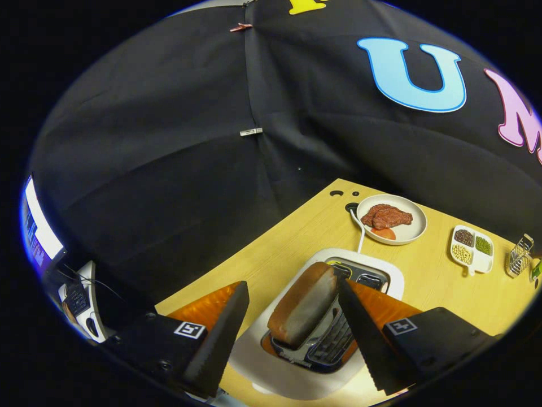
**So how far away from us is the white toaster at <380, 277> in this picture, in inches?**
Depth: 6.6 inches.

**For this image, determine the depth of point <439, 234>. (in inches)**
Roughly 14.0 inches from the viewpoint.

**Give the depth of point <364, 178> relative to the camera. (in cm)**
Approximately 65.6 centimeters.

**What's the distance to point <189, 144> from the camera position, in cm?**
About 62.7 centimeters.

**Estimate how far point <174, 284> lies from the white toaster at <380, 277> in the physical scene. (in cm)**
Looks like 88.2 centimeters.

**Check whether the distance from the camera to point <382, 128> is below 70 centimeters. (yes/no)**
yes

